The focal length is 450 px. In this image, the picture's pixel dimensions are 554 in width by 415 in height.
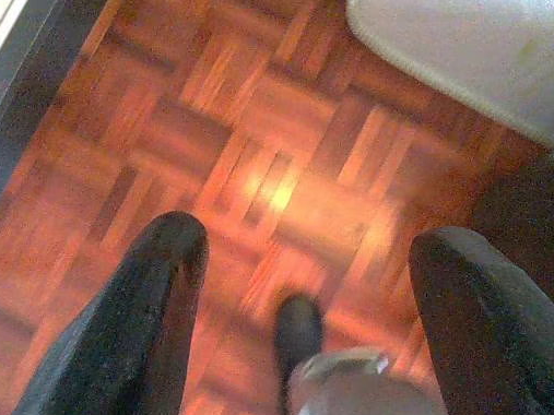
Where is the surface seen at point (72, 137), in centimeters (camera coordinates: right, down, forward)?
(-31.1, -10.7, 67.0)

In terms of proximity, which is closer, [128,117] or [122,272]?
[122,272]

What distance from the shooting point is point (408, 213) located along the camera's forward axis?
676 millimetres

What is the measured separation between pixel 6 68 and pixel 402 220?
1.953 feet

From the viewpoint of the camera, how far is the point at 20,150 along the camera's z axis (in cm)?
65.9

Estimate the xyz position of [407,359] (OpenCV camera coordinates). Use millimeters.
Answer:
(194, 228, 649)

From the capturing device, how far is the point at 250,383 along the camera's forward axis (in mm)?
645

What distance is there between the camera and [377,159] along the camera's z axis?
682mm

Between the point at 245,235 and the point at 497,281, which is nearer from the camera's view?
the point at 497,281

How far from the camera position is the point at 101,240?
66.0 centimetres

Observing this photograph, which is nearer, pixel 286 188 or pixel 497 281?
pixel 497 281

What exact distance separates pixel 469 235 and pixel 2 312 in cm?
72.7

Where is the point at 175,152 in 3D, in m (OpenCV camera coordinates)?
(-0.155, -0.083, 0.674)

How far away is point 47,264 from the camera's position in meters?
0.653

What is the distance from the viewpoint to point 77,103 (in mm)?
675

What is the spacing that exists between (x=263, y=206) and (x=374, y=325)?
24.4 centimetres

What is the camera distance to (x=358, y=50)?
69.1cm

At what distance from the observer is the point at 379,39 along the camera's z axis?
2.115 feet

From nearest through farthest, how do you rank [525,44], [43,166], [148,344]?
[148,344] → [525,44] → [43,166]

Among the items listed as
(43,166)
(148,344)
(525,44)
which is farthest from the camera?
(43,166)

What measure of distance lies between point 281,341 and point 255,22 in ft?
1.605

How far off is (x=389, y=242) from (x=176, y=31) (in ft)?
1.527

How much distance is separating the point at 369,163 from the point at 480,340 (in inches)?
24.64
